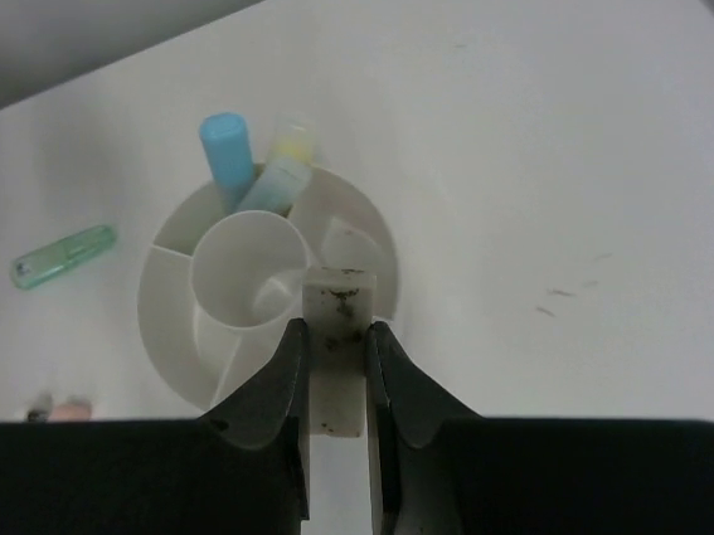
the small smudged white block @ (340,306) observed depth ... 0.138 metres
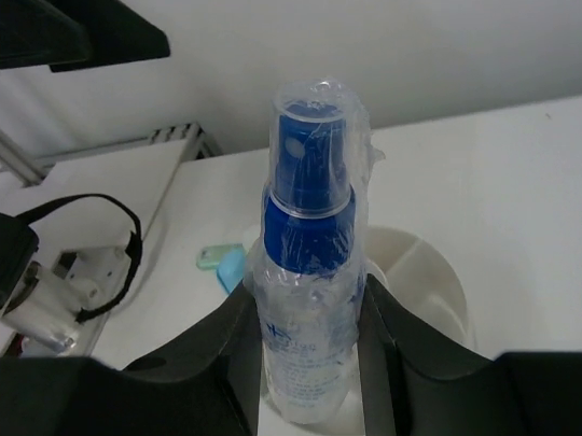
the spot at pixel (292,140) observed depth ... 0.087 metres
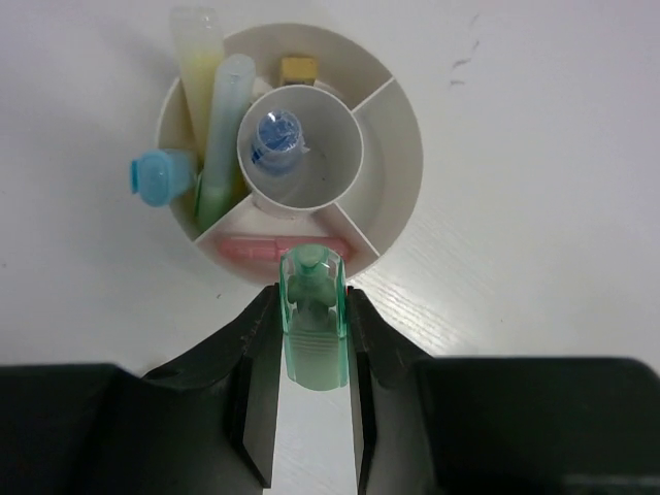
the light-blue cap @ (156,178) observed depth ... 0.164 metres
